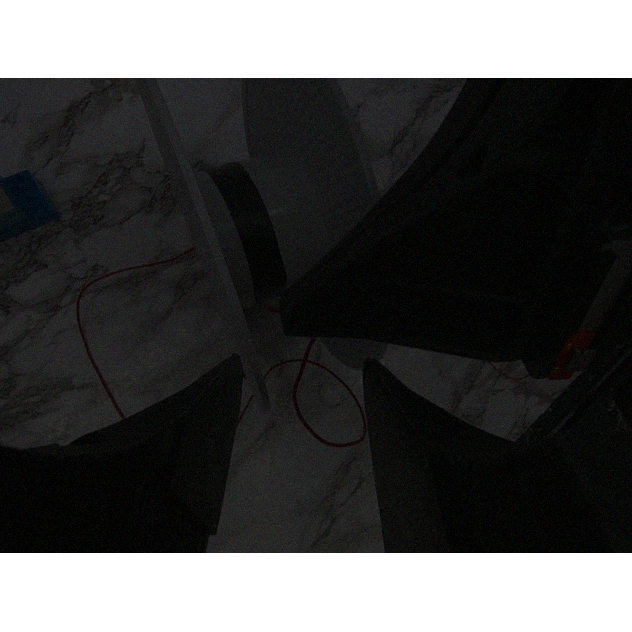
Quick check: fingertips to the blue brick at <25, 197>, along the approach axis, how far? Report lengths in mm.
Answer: The blue brick at <25, 197>: 159 mm.
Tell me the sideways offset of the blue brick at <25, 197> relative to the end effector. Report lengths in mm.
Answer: That's 201 mm to the left.
